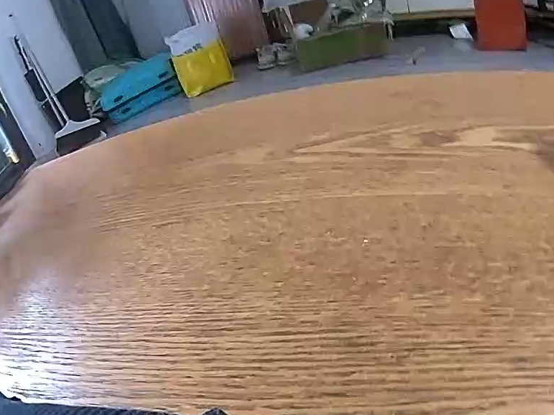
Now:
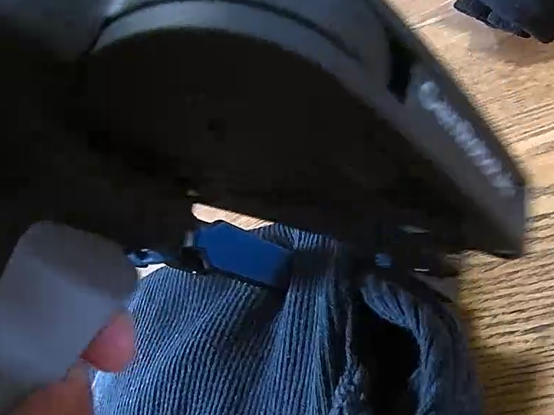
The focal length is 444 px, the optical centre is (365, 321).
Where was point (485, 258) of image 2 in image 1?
out of view
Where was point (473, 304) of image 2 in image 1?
out of view
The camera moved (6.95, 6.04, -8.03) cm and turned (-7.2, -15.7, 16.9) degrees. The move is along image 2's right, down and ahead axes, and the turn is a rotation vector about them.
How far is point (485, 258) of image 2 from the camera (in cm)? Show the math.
Same point in image 1: out of view, so can't triangulate
Depth ≈ 15.4 cm
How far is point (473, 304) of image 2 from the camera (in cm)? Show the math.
Same point in image 1: out of view, so can't triangulate
Depth ≈ 14.8 cm
